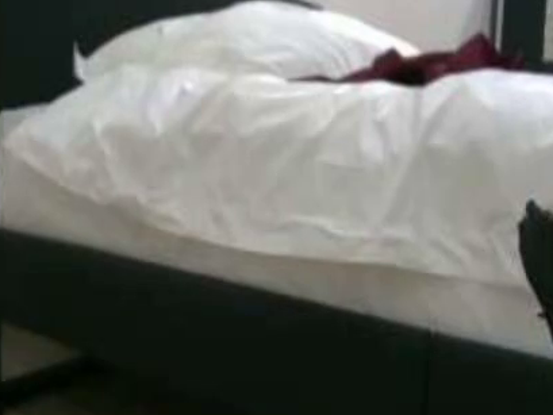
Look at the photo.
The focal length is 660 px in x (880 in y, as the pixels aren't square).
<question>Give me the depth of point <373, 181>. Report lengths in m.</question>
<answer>Maybe 0.828 m.</answer>
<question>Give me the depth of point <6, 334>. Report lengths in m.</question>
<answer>Maybe 1.409 m.</answer>
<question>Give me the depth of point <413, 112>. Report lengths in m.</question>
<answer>Maybe 0.827 m.</answer>
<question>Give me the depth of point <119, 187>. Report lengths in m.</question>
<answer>Maybe 1.071 m.</answer>
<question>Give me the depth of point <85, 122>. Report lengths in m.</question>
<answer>Maybe 1.151 m.</answer>
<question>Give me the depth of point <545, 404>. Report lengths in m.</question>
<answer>Maybe 0.740 m.</answer>
